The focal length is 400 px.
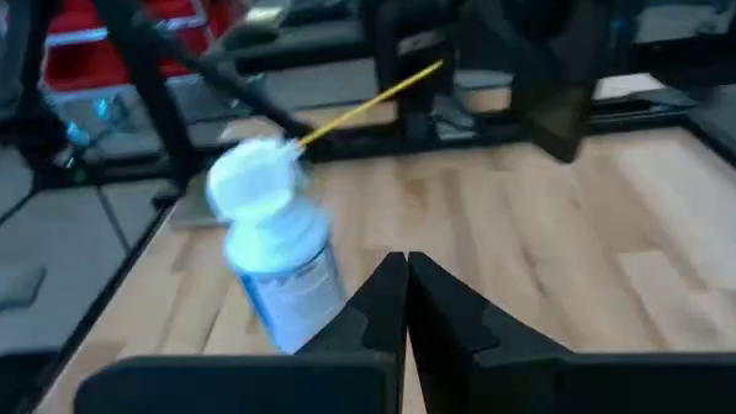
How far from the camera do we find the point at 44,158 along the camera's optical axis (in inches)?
24.76

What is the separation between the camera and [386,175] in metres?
0.56

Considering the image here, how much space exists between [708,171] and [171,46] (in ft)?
2.23

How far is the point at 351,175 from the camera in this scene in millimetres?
572

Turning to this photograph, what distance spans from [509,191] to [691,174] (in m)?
0.21

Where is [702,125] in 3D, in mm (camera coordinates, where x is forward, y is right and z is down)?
(512, 438, -107)

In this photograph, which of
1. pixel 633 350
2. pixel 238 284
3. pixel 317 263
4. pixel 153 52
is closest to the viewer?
pixel 317 263

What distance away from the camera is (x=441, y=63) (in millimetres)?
327

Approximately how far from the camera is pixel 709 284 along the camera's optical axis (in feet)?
1.15

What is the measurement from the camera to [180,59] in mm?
520

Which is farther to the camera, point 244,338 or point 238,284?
point 238,284

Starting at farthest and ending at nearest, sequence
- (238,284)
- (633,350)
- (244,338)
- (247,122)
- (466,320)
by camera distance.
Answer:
1. (247,122)
2. (238,284)
3. (244,338)
4. (633,350)
5. (466,320)

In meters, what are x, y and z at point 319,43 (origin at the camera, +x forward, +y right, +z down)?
(0.793, -0.096, -0.326)

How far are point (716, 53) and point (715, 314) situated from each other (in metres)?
2.41

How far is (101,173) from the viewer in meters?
0.66

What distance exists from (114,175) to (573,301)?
67.9 centimetres

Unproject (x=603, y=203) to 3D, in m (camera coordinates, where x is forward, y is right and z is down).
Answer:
(0.450, 0.269, -0.003)

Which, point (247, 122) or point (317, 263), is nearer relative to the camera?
point (317, 263)

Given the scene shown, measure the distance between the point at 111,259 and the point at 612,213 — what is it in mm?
602

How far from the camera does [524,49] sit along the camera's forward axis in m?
0.28

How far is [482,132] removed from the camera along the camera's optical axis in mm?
575
